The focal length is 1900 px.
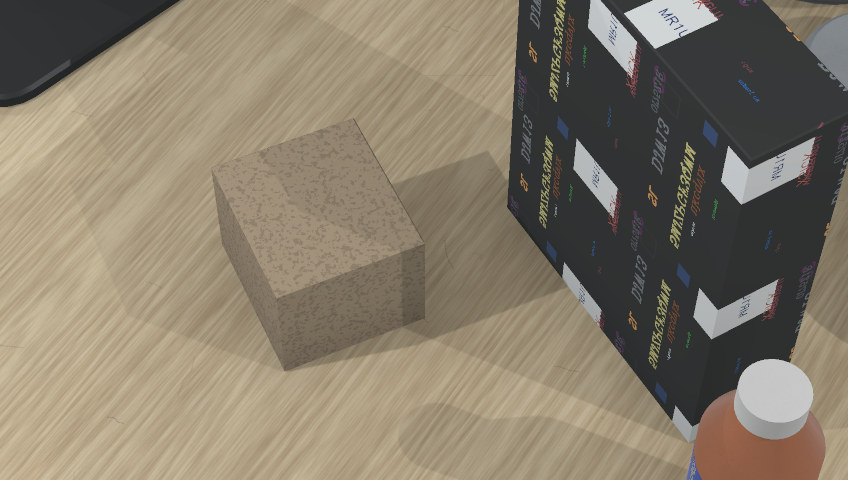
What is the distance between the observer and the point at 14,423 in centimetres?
90.3

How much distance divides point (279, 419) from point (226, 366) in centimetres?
4.0

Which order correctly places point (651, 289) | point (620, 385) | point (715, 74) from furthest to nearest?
point (620, 385)
point (651, 289)
point (715, 74)

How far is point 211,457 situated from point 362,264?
0.381 feet

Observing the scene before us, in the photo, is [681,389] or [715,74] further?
[681,389]

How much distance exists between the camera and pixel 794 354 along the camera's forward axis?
36.45 inches

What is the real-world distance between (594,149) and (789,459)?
16.8 cm

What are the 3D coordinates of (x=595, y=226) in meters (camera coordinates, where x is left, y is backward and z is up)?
(-0.080, -0.886, 0.006)

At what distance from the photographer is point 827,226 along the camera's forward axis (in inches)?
31.64

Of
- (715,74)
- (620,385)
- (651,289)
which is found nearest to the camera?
(715,74)

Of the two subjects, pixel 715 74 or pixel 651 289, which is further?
pixel 651 289

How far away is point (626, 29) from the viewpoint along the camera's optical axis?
2.533 feet

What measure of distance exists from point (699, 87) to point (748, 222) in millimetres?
59

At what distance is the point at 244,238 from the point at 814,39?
0.327 metres

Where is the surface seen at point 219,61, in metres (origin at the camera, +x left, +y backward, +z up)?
(0.112, -1.039, 0.098)

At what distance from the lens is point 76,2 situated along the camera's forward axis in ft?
3.451

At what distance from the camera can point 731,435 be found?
30.48 inches

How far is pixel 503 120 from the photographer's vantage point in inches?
39.93

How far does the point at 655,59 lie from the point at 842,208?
257 mm

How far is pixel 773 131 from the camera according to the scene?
733 mm

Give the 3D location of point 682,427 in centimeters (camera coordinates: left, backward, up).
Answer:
(-12.2, -89.4, -8.8)

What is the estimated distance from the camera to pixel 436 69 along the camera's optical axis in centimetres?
103.6

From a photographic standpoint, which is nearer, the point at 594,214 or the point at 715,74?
the point at 715,74
